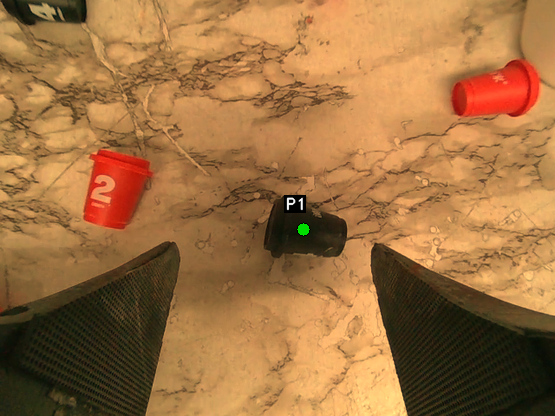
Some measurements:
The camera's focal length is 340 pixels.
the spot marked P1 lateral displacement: Right: 21mm.
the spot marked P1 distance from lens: 188mm.
